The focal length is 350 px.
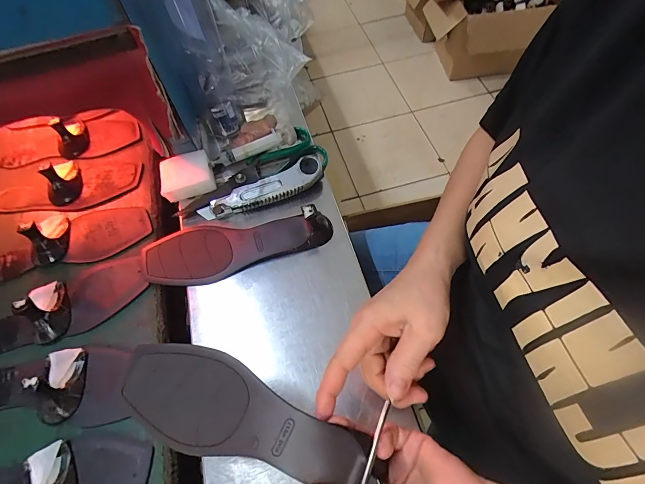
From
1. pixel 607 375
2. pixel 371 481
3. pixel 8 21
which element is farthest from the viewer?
pixel 8 21

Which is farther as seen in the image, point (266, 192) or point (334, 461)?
point (266, 192)

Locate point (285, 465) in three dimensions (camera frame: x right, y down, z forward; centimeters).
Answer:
(-2.6, 15.7, 24.7)

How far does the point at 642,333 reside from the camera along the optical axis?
0.540 feet

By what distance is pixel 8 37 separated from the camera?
1.215 ft

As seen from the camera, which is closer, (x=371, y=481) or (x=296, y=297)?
(x=371, y=481)

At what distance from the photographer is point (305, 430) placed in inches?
9.91

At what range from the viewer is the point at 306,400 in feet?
1.08

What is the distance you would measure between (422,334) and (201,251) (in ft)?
0.89

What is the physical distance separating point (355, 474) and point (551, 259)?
19.6 cm

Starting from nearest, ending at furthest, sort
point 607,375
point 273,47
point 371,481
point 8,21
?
1. point 607,375
2. point 371,481
3. point 8,21
4. point 273,47

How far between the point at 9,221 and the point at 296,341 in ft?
1.51

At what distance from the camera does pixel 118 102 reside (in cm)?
38.6

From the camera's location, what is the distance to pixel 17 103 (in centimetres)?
36.0

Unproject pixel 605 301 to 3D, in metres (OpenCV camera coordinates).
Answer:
(0.144, 0.030, 0.179)

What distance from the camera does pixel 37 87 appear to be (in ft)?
1.14

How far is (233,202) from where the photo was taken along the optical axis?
43.9 cm

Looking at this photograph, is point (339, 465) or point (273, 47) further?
point (273, 47)

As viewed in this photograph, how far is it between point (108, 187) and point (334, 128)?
131.2 centimetres

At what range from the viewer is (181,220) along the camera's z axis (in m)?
0.45

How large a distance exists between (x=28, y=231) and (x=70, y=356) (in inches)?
6.70

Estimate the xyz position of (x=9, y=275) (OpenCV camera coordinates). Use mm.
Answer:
(-403, 43, 451)

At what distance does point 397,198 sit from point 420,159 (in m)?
0.23
